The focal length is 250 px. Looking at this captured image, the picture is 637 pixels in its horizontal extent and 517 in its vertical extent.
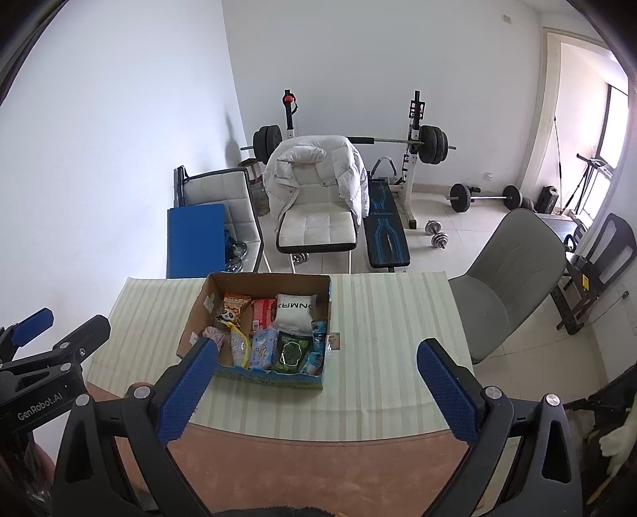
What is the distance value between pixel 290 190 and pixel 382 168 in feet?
3.40

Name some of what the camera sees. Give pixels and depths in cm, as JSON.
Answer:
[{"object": "grey chair", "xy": [514, 275], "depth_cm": 78.2}]

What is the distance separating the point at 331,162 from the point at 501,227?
0.93 metres

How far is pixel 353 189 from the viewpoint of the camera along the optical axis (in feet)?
4.30

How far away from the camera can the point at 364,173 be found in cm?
131.6

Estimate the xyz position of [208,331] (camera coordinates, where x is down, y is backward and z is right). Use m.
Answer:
(0.155, -0.539, -0.258)

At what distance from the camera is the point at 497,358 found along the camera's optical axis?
107.1 cm

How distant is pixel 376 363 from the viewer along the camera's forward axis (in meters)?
0.51

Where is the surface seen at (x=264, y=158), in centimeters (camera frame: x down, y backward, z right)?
(-79.1, -162.3, -36.3)

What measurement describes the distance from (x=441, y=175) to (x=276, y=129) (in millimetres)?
1604

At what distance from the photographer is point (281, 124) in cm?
184.3

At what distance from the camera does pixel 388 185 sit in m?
1.92

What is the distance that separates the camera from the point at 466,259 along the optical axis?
1.58m

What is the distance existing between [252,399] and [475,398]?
1.687 feet

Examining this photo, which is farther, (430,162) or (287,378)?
(430,162)

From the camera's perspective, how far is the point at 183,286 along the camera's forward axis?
2.301ft

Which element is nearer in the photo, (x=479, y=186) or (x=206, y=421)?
(x=206, y=421)
